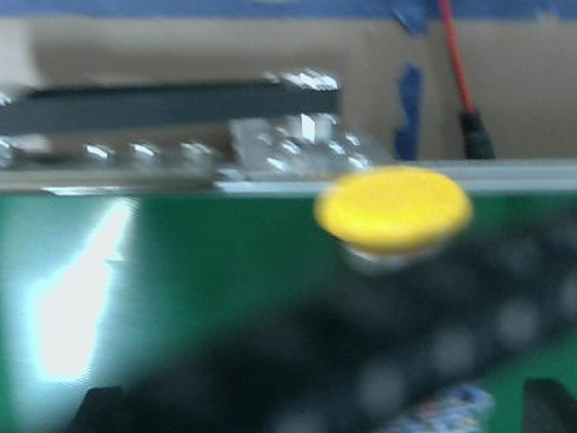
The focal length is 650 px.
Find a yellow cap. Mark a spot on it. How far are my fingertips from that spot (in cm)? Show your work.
Where the fingertips would meet: at (317, 398), depth ≈ 16.0 cm
Yellow cap: at (395, 209), depth ≈ 18.7 cm
Forward = object depth − fingertip depth = 18.7 − 16.0 = 2.7 cm
Right of the fingertips ≈ 2.5 cm
Down from the fingertips ≈ -4.4 cm
Straight-line distance = √(forward² + right² + down²) = √(2.7² + 2.5² + (-4.4)²) = 5.7 cm
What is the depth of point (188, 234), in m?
0.193
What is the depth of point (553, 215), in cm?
19.7
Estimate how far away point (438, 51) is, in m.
0.251
